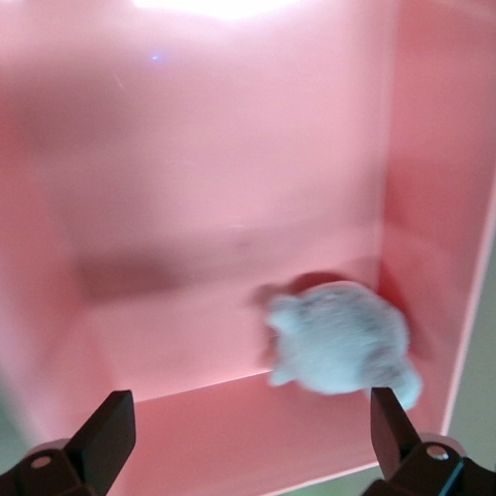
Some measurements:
Compared with the left side of the image, does the right side show less or more of the plush toy?
more
If someone blew on the plush toy from the side facing the middle of the photo, which way would it drift in the image, left or right?
right
